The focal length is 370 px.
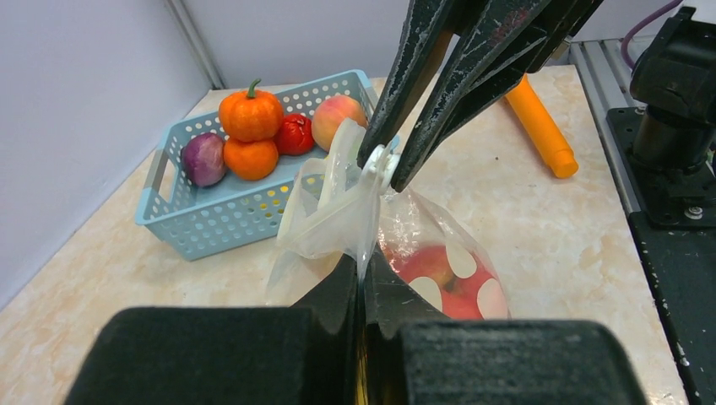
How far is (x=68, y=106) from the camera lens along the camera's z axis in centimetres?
53.9

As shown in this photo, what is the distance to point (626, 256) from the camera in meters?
0.34

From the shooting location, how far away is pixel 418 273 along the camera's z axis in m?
0.19

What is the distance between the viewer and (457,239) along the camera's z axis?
205 millimetres

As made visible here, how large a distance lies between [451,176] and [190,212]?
0.30 metres

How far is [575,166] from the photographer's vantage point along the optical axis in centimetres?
40.5

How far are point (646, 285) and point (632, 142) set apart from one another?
0.583ft

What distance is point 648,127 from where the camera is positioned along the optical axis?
0.37 m

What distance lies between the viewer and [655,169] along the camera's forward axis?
0.38 metres

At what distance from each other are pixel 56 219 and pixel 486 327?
67.6 centimetres

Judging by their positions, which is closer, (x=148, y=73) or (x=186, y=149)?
(x=186, y=149)

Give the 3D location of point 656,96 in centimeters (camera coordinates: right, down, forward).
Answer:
(27.0, -9.8, 33.3)

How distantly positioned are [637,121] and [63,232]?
2.621 ft

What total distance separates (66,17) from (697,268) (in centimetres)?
82.9

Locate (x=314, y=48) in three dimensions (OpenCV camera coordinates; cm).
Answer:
(-10.0, -31.1, 73.3)

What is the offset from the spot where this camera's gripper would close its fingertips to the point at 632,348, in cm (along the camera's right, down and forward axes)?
(21.2, 9.5, 13.5)

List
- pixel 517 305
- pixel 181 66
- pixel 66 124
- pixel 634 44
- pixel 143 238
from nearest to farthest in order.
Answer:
pixel 517 305 → pixel 143 238 → pixel 66 124 → pixel 634 44 → pixel 181 66

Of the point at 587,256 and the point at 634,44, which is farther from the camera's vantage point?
the point at 634,44

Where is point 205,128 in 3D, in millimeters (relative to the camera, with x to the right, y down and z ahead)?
(-233, -109, 534)

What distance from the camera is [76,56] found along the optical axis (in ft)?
1.79

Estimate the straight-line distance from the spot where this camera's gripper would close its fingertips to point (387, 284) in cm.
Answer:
5.1

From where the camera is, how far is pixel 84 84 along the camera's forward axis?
1.835 ft

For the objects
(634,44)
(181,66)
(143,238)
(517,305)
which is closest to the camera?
(517,305)

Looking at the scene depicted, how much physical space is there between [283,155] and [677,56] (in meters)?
0.46

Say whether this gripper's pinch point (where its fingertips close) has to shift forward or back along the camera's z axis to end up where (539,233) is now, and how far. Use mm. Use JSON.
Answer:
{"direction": "forward", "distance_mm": 226}

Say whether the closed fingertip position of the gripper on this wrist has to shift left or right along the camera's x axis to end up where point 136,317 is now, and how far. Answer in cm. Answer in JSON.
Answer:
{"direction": "left", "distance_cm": 2.1}

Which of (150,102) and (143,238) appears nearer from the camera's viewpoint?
(143,238)
